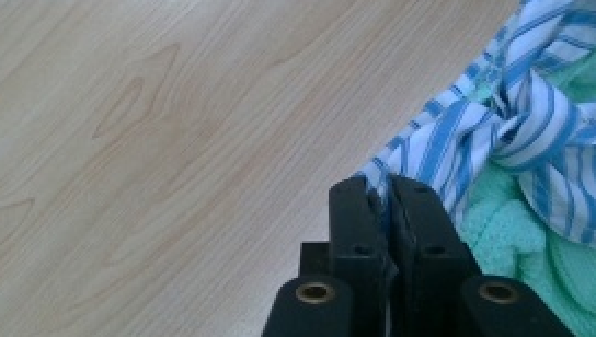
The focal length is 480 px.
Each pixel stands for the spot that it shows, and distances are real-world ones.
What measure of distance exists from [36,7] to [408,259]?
0.877 ft

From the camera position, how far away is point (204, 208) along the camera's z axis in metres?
0.207

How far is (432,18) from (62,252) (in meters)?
0.200

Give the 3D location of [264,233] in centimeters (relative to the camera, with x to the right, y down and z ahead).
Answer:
(-1.4, 2.7, 19.9)

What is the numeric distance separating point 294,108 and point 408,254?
5.98 inches

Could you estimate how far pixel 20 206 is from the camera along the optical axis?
219mm

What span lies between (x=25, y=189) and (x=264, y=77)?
12.0cm

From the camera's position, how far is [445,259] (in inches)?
2.77

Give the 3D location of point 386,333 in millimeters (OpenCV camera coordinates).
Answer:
(16, 30, 84)

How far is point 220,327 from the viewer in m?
0.185

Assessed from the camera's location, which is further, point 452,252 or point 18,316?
point 18,316

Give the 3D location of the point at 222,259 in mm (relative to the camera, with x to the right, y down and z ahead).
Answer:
(-31, 38, 196)

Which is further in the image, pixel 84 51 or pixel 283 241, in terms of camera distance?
pixel 84 51

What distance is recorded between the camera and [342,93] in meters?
0.221

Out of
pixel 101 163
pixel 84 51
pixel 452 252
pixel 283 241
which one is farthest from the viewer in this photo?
pixel 84 51

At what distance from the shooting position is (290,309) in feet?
0.218

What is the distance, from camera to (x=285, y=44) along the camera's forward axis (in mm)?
236

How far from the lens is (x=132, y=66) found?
243 millimetres

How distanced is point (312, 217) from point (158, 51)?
11.8cm

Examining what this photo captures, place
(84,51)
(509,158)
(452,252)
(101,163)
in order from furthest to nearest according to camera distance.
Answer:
(84,51)
(101,163)
(509,158)
(452,252)

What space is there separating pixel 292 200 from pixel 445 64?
9.6 cm

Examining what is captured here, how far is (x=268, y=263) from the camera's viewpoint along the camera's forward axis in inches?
7.61

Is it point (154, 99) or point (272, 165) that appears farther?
point (154, 99)
